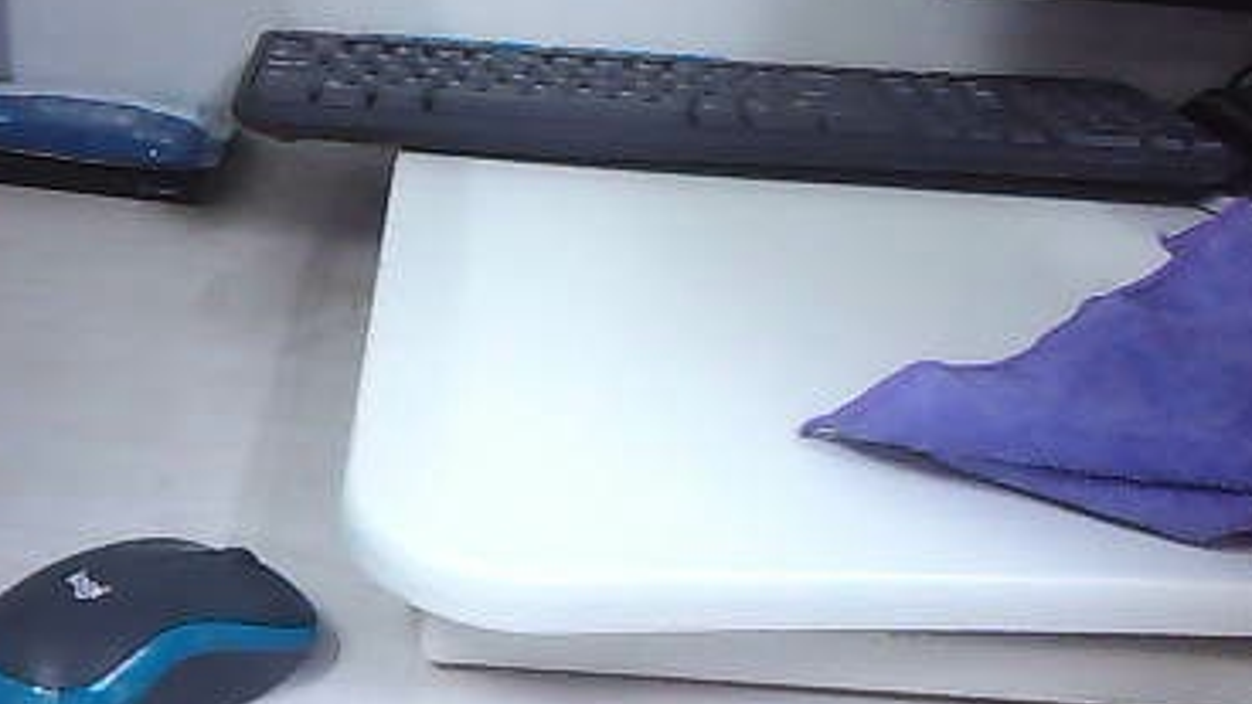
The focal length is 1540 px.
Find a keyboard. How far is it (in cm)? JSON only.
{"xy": [569, 107], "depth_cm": 67.8}
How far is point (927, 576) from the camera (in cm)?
39.6
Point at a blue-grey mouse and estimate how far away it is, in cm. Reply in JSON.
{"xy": [130, 637], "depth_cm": 37.2}
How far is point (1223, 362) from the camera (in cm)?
45.1
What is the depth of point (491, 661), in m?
0.424
